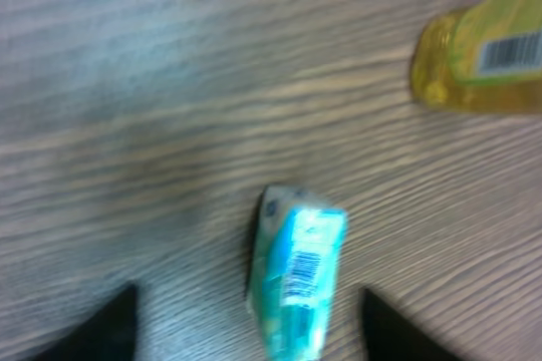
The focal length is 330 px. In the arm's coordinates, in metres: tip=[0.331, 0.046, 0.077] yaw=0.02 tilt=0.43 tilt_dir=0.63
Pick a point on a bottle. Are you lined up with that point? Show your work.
Bottle: pixel (499, 56)
Going straight down, the gripper lands at: (202, 216)
Gap right in the picture ≈ 0.131 m
Gap up in the picture ≈ 0.081 m
Picture right, in the arm's axes = (cos(yaw), sin(yaw)) = (cos(0.02), sin(0.02)) = (1.000, 0.020)
Picture up, in the arm's axes = (-sin(yaw), cos(yaw)) = (-0.020, 1.000)
Move = gap right × picture right + gap up × picture up = 0.131 × (1.000, 0.020) + 0.081 × (-0.020, 1.000) = (0.129, 0.084) m
Goal = tip + move = (0.331, 0.046) + (0.129, 0.084) = (0.460, 0.130) m
Length of the move = √(0.129² + 0.084²) = 0.154 m
Lined up (within 0.02 m)? 0.154 ≥ 0.02, so no
